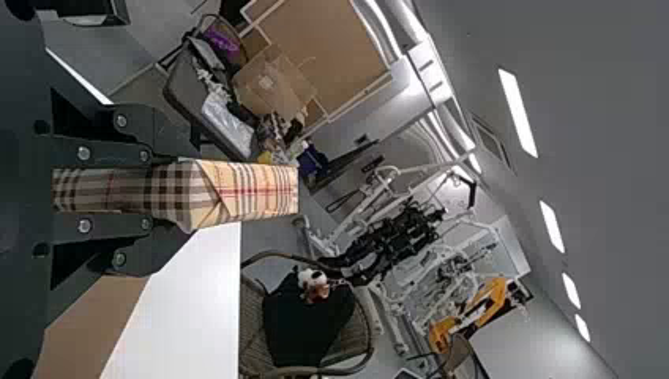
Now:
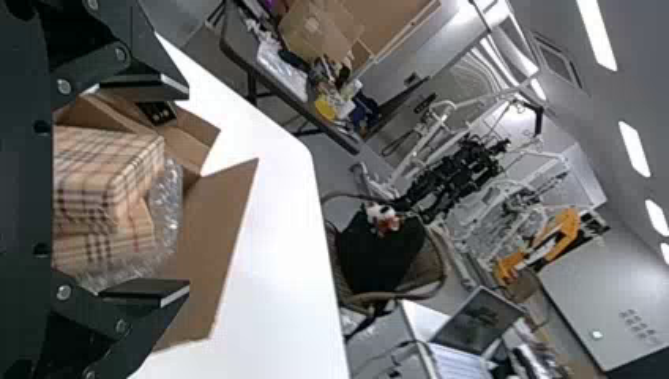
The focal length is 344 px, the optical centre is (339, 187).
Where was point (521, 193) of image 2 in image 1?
[455, 260]
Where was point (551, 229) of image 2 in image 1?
[481, 296]
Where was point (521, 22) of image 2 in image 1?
[461, 104]
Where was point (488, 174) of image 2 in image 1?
[425, 240]
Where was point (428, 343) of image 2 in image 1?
out of view
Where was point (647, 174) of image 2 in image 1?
[562, 250]
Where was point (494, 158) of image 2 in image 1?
[431, 225]
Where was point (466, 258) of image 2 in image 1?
[401, 321]
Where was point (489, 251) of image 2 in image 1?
[424, 315]
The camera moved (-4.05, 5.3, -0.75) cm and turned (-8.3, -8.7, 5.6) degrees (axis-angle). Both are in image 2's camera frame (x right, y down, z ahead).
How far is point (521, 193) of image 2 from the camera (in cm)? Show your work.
Same point in image 1: (455, 260)
Lens distortion: small
Corrected for the turn = (455, 260) rotated by (8.3, 8.7, -5.6) degrees = (519, 197)
Shift in y = 197 - 193 = 4 px, too small to triangulate
Depth by eye ~ 382.8 cm
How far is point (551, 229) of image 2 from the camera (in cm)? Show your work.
Same point in image 1: (481, 296)
Lens distortion: small
Corrected for the turn = (481, 296) rotated by (8.3, 8.7, -5.6) degrees = (549, 232)
Shift in y = 232 - 229 = 3 px, too small to triangulate
Depth by eye ~ 552.9 cm
